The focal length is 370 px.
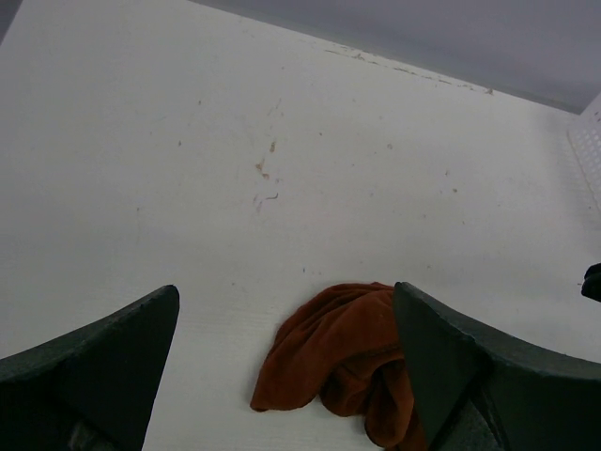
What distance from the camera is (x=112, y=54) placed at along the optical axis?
42.7 centimetres

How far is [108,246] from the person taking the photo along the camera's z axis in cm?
35.3

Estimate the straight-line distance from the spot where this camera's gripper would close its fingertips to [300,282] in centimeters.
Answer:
24.9

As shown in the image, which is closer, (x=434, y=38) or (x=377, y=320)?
(x=377, y=320)

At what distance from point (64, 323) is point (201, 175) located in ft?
0.634

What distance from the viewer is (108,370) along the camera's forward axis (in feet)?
0.304

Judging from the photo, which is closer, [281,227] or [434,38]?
[281,227]

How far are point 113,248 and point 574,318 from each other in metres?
0.568

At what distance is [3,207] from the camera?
34.0 centimetres

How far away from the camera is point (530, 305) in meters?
0.468

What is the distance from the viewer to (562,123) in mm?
619

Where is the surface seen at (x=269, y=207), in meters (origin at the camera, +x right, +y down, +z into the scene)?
(-0.041, -0.024, 0.415)

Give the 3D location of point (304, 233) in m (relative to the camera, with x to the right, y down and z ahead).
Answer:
(-0.002, 0.006, 0.416)

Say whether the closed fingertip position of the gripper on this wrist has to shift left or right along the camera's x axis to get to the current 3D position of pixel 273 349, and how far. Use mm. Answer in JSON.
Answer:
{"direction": "left", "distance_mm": 23}

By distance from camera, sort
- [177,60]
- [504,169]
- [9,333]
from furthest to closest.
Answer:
[504,169], [177,60], [9,333]

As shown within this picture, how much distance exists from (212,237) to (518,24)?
1.736 feet

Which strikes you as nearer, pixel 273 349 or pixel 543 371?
pixel 543 371

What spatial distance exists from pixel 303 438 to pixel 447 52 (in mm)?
578

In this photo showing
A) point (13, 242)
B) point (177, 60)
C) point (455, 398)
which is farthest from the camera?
point (177, 60)

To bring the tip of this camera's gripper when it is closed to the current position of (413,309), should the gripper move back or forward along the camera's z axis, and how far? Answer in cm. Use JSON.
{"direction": "back", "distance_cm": 2.5}

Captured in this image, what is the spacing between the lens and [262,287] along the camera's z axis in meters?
0.381

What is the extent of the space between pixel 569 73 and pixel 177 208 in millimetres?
660

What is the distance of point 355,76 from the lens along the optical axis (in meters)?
0.522

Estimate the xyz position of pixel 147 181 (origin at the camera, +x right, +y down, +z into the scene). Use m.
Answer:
(-0.168, -0.049, 0.386)

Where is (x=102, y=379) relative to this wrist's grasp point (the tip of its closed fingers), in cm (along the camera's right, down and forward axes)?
(-4.2, 1.3, -5.8)

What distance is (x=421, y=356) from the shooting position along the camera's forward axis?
0.115 meters

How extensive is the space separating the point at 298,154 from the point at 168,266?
20.0cm
